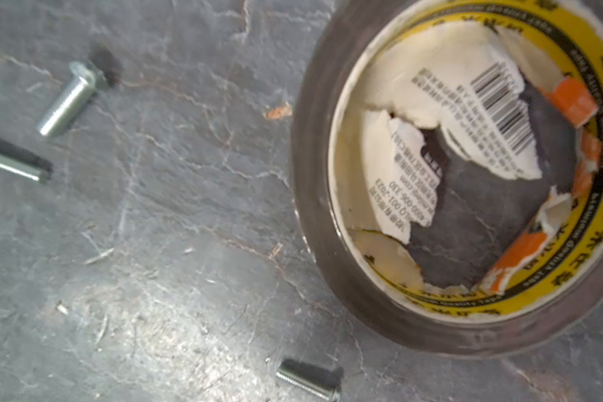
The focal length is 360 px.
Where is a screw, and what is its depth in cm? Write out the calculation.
Position in the image: (87, 82)
Edges: (37, 127), (95, 67)
Apparent span = sqrt((95 - 37)^2 + (127 - 67)^2) = 83 px
Real span: about 2.3 cm
Depth = focal length * real span / apparent span = 360 * 2.3 / 83 = 10.0 cm
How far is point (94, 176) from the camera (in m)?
0.11
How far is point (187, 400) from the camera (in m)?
0.12
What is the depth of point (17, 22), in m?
0.10
